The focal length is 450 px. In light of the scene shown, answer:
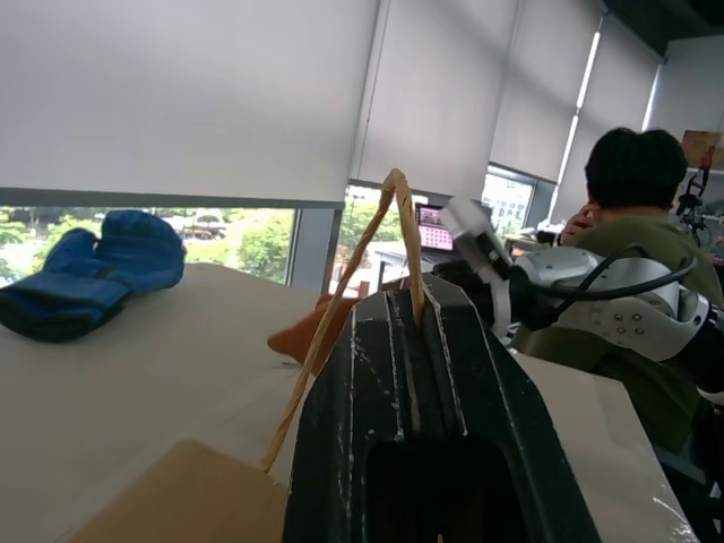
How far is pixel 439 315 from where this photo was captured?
0.237 feet

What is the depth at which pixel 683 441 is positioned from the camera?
33.49 inches

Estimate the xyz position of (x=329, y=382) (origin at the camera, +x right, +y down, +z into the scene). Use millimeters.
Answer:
(-5, 16, 65)

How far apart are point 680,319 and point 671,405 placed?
64.2 cm

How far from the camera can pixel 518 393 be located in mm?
62

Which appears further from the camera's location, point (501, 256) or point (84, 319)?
point (84, 319)

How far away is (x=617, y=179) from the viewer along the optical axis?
90.3 centimetres

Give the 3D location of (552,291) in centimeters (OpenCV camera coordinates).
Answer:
(13.7, 1.3, 32.4)

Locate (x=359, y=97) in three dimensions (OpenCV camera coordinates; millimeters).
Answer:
(-12, -551, 1400)

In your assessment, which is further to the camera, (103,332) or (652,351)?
(103,332)

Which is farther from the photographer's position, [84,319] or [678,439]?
[678,439]

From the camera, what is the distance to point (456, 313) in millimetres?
73

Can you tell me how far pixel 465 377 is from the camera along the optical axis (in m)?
0.063

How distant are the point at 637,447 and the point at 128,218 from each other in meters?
0.698

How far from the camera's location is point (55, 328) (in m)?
0.484

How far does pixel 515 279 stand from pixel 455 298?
256 millimetres

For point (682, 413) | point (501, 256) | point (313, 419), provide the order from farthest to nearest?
1. point (682, 413)
2. point (501, 256)
3. point (313, 419)

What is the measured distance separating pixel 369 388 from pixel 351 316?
0.017 metres

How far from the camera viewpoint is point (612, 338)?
1.144 feet

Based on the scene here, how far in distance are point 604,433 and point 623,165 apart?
67.9cm

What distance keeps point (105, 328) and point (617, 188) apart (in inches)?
36.90

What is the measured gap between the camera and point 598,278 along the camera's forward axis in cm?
32.8

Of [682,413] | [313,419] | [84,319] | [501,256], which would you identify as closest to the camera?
[313,419]
